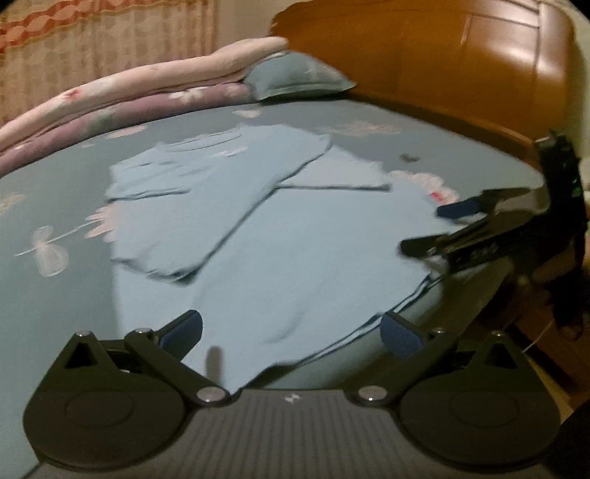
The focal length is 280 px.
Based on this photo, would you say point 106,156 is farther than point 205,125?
No

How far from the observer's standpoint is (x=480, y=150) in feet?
1.948

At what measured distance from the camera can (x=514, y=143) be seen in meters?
0.557

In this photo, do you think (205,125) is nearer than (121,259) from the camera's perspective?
No

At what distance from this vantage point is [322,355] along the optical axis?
0.160m

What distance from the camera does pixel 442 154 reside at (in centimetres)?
50.1

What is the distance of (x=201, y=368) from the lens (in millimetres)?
148

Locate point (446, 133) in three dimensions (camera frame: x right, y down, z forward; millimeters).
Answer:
(479, -360, 704)

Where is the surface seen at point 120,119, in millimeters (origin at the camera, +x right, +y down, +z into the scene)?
(-611, -459, 754)

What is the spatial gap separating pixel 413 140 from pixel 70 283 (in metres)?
0.685

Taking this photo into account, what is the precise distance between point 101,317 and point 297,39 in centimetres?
165.1

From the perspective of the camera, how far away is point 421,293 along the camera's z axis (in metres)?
0.203

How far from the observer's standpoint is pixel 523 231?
0.156m

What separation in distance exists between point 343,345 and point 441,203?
0.851 ft

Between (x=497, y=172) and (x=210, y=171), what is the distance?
0.574 meters

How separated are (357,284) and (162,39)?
2.651m

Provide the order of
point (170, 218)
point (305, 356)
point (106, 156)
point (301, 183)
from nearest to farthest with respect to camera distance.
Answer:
point (305, 356), point (170, 218), point (301, 183), point (106, 156)

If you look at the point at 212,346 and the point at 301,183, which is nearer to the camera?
the point at 212,346

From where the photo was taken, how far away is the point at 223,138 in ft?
1.727

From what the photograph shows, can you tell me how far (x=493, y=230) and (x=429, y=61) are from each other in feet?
2.903

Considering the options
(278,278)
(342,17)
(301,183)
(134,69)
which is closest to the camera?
(278,278)

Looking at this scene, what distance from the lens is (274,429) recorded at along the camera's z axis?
47 millimetres

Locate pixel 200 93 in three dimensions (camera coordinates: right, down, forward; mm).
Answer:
(-346, -587, 874)
